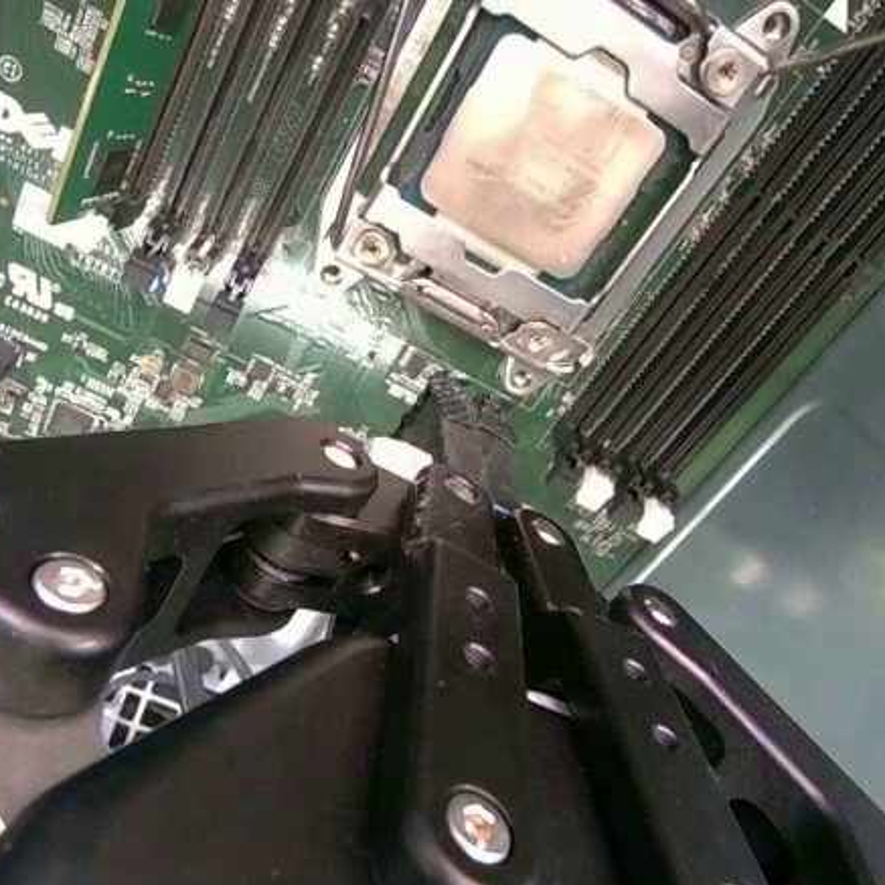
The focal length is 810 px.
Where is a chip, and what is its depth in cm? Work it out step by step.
Location: (547, 152)
Edge pixels: (458, 107), (625, 207)
Size in the image = sqrt((625 - 458)^2 + (207 - 107)^2) = 195 px
Actual size: about 4.3 cm
Depth = focal length * actual size / size in the image = 810 * 4.3 / 195 = 17.9 cm
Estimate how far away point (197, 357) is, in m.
0.209
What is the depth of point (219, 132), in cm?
17.7
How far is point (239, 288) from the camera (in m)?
0.197
